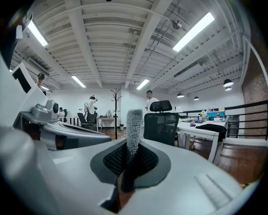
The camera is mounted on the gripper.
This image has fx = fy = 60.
Need to know how much deeper pixel (138, 68) is than pixel (108, 58). Roughly is fine. -> around 0.7m
How far is pixel (184, 106) from me, looking through this camera? Roughly is fine. -> around 5.0m
what is distance of the chair at (162, 124) to the camera
Roughly is fine. -> around 0.9m
Is it more than 0.1m from the camera to the cloth at (133, 126)? (Y/N) -> N
Camera-to-pixel (82, 59) range? Roughly is fine. -> around 1.7m
